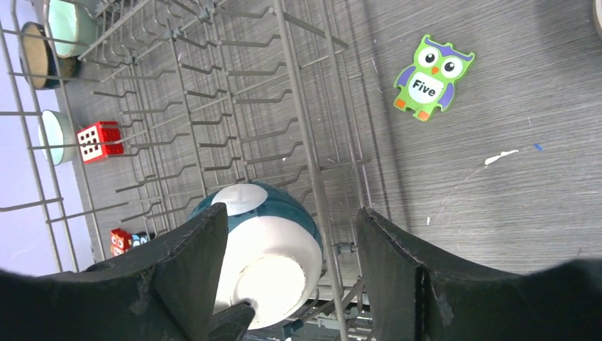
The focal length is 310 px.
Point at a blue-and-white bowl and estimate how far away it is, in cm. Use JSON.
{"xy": [272, 258], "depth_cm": 20.2}
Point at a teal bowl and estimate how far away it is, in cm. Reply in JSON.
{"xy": [72, 26], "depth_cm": 50.3}
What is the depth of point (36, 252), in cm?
69.4
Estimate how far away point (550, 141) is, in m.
0.26
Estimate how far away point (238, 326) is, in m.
0.20
